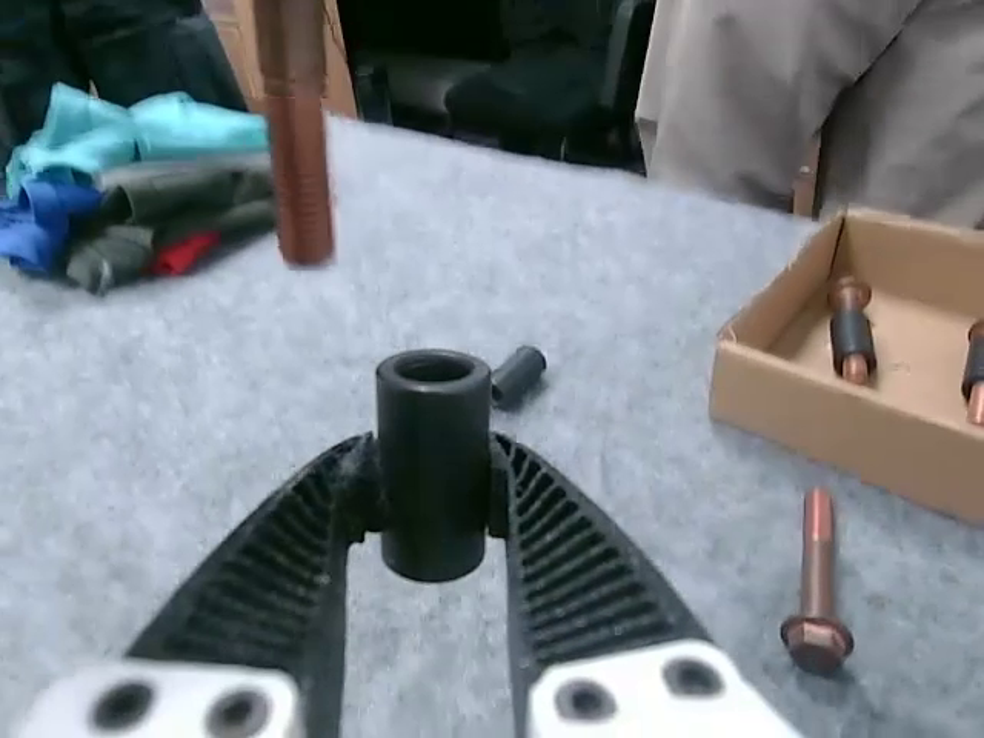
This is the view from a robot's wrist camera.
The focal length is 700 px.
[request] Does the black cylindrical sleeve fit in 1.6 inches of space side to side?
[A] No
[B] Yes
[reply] [B]
